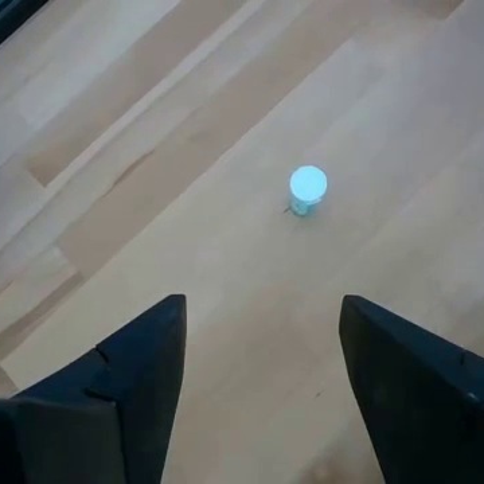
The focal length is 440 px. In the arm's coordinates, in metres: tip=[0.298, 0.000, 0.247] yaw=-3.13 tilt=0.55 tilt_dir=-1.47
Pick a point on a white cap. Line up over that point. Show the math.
White cap: at (307, 179)
Spot straight below the gripper: (254, 331)
Offset right in the image ≈ 0.039 m
Offset up in the image ≈ 0.108 m
Image right, in the arm's axes = (cos(yaw), sin(yaw)) = (cos(-3.13), sin(-3.13)) = (-1.000, -0.012)
Image up, in the arm's axes = (-sin(yaw), cos(yaw)) = (0.012, -1.000)
Move = offset right · image right + offset up · image up = 0.039 · (-1.000, -0.012) + 0.108 · (0.012, -1.000) = (-0.038, -0.108) m
Target = tip + move = (0.298, 0.000) + (-0.038, -0.108) = (0.260, -0.108) m
Length of the move = √((-0.038)² + (-0.108)²) = 0.114 m
Lined up already (within 0.02 m)? 0.114 ≥ 0.02, so no
